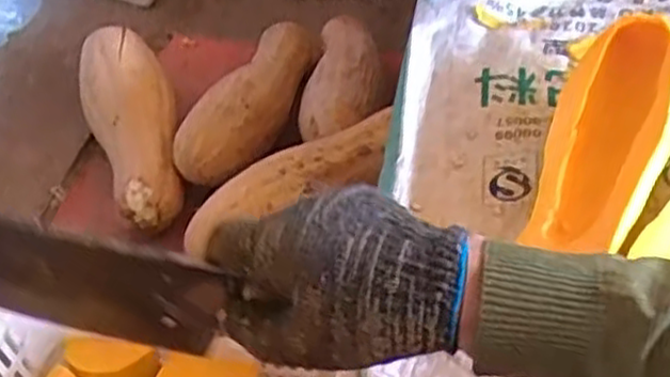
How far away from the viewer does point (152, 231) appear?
3.572 ft

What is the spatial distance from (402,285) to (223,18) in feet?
4.203

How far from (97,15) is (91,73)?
334 mm

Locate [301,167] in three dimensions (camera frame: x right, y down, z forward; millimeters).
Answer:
(-43, -27, 1020)

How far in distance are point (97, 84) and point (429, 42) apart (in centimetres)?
56.0

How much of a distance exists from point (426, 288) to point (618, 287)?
8.3 centimetres

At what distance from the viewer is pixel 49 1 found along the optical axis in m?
1.535

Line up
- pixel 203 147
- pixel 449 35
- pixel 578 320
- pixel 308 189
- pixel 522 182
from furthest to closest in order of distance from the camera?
pixel 203 147, pixel 308 189, pixel 449 35, pixel 522 182, pixel 578 320

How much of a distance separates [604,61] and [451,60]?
6.75 inches

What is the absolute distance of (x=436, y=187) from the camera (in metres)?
0.759

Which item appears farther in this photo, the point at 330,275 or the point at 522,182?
the point at 522,182

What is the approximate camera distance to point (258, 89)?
45.32 inches

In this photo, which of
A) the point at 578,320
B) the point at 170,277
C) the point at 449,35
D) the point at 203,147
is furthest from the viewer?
the point at 203,147

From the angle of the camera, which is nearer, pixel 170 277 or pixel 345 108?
pixel 170 277

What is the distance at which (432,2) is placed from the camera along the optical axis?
937 mm

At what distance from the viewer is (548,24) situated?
0.915m

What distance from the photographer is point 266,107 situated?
3.784 ft

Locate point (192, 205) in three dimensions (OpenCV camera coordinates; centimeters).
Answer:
(-20.7, 2.5, 115.4)

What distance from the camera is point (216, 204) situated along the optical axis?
1.004 m

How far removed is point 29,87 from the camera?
1374 millimetres

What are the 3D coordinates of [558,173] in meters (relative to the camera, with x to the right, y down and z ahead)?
(0.199, -0.013, 0.699)

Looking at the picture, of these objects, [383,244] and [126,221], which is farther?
[126,221]

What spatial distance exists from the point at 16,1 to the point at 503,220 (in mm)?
1079
